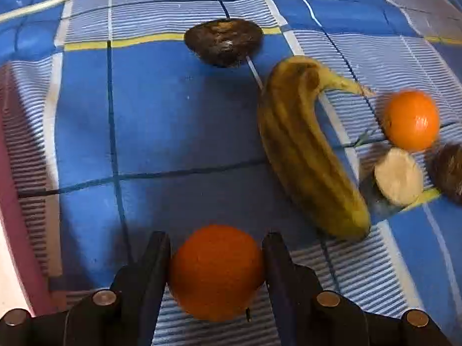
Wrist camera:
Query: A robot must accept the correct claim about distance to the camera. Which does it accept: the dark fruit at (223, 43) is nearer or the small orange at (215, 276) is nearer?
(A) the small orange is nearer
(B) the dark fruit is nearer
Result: (A)
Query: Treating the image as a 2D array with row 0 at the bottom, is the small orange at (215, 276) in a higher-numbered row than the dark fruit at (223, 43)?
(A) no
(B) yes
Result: (A)
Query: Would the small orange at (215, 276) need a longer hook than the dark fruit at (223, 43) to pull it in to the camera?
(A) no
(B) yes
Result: (A)
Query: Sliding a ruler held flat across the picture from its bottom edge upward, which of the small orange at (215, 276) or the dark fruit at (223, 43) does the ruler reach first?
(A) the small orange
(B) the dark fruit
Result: (A)
